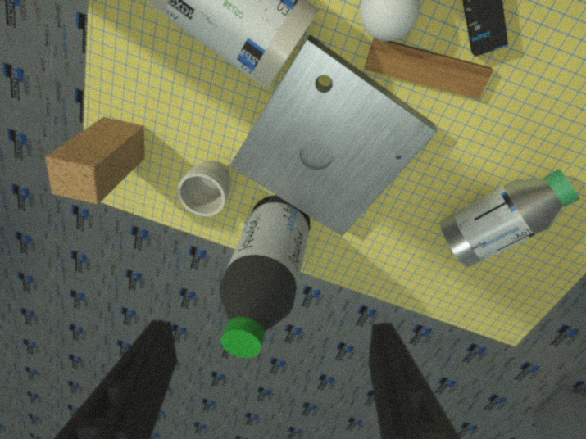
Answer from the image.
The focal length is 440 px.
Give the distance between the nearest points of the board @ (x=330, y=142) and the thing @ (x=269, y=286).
0.4 centimeters
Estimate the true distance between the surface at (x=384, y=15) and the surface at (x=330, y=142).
11.4 centimeters
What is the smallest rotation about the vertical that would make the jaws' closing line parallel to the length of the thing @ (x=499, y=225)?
41 degrees
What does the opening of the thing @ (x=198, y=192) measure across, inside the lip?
4.0 centimeters
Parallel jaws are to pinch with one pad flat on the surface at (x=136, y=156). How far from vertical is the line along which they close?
90 degrees
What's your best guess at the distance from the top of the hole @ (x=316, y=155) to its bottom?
0.7 centimeters
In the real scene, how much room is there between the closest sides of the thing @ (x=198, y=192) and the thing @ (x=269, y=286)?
2.9 centimeters
